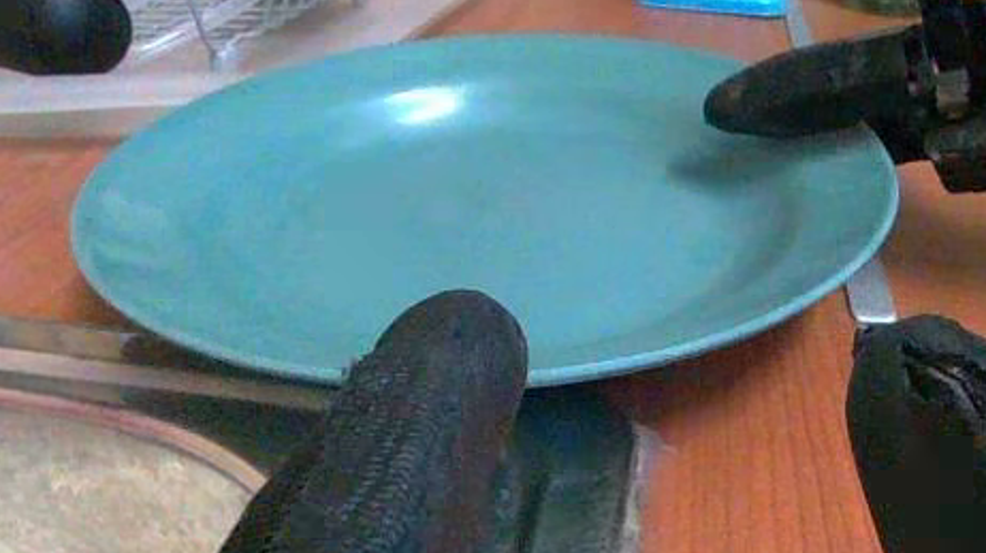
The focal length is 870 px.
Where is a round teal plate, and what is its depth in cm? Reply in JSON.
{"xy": [547, 174], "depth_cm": 31.3}
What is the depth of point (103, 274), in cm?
20.4
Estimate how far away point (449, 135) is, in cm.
33.6
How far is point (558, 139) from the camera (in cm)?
33.6
